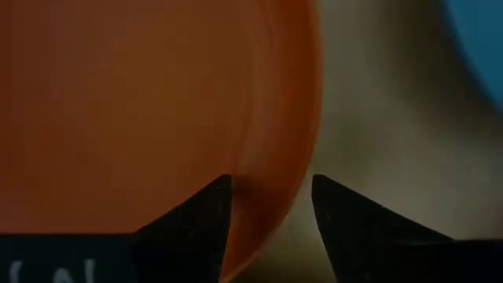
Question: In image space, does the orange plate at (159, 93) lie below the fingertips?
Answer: No.

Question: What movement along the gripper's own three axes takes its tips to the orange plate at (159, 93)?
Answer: Left: 52mm / up: 37mm / forward: 18mm.

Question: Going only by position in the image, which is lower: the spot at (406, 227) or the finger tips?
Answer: The spot at (406, 227).

